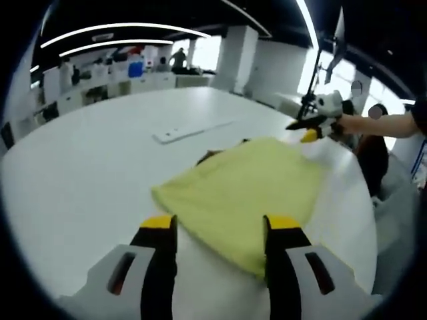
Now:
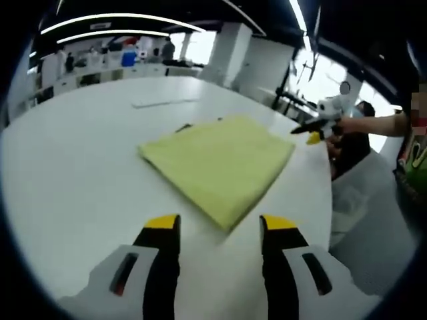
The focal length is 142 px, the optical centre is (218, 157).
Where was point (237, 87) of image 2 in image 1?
[249, 92]
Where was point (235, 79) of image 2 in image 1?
[246, 84]
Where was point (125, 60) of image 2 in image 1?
[131, 70]
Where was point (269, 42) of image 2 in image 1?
[276, 43]
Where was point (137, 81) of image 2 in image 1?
[150, 96]
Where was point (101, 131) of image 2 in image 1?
[122, 193]
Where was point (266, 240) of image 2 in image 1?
on the gripper
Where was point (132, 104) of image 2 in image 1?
[154, 134]
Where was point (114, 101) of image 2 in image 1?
[128, 128]
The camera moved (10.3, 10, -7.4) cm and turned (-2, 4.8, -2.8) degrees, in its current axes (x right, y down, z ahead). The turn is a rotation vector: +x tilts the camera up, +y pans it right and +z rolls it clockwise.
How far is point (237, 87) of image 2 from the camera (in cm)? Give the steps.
Match in image 1: (249, 92)
Lens distortion: too large to triangulate
Estimated depth ≈ 421.6 cm
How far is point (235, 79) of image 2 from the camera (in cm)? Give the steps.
Match in image 1: (246, 84)
Lens distortion: too large to triangulate
Estimated depth ≈ 411.6 cm
